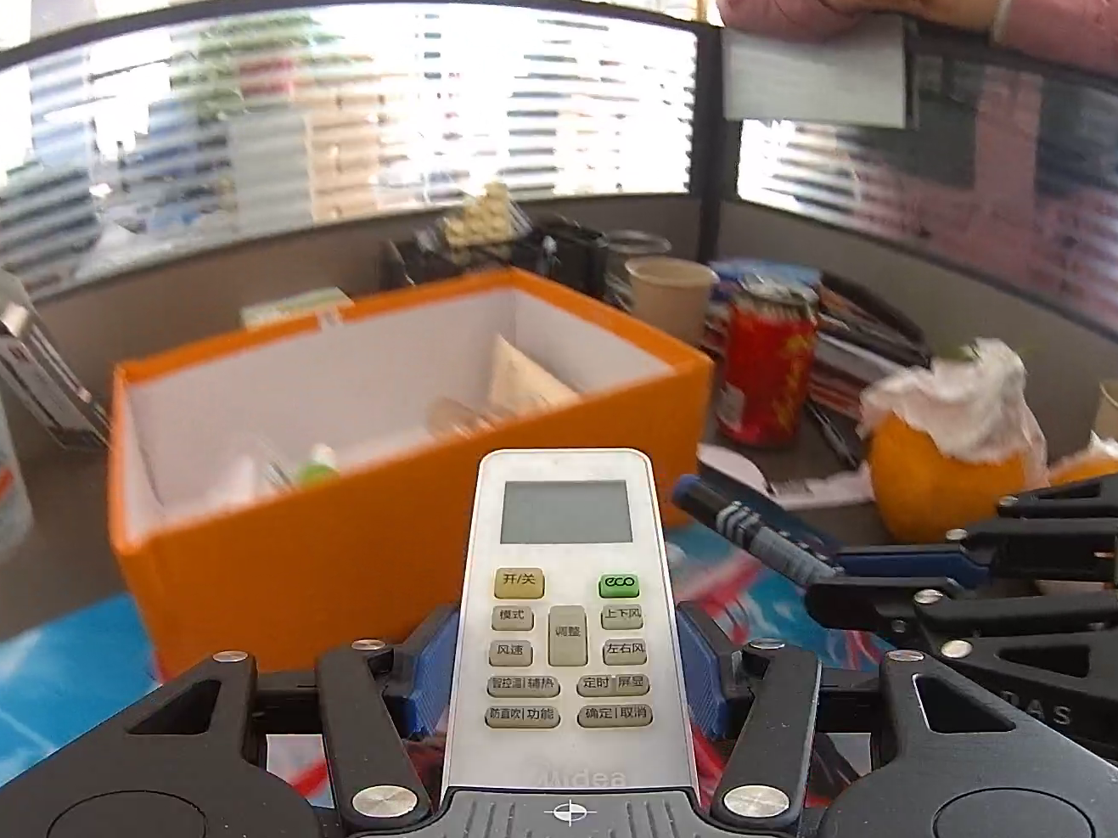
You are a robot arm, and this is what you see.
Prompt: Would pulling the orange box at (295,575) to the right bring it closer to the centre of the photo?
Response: yes

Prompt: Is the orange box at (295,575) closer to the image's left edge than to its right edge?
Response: yes

